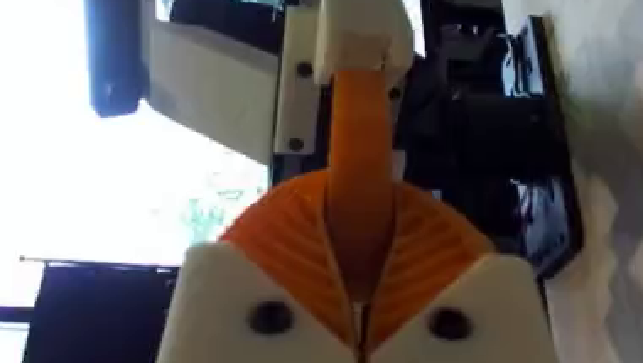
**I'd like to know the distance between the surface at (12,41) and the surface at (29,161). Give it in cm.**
63.2

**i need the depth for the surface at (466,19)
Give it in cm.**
101.4

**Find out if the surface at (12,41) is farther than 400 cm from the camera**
no

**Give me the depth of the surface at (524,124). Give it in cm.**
43.3

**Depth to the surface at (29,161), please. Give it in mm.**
2670

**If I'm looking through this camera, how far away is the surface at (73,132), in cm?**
274.4

